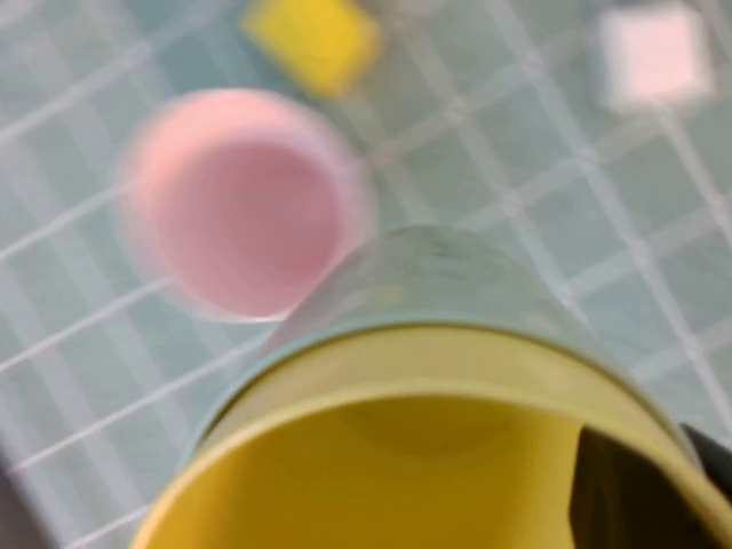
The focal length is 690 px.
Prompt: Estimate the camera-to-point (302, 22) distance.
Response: 28.7 centimeters

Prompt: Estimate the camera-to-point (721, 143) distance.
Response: 31.1 centimeters

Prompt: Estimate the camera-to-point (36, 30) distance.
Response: 33.2 centimeters

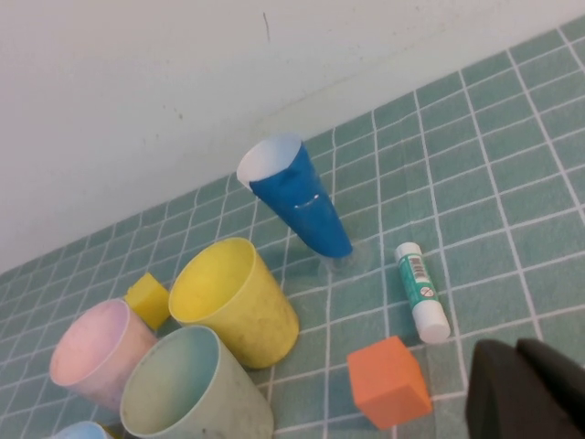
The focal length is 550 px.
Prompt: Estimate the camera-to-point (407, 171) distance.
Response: 48.6 centimeters

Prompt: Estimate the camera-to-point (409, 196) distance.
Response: 46.3 centimeters

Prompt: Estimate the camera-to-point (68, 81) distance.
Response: 58.0 centimeters

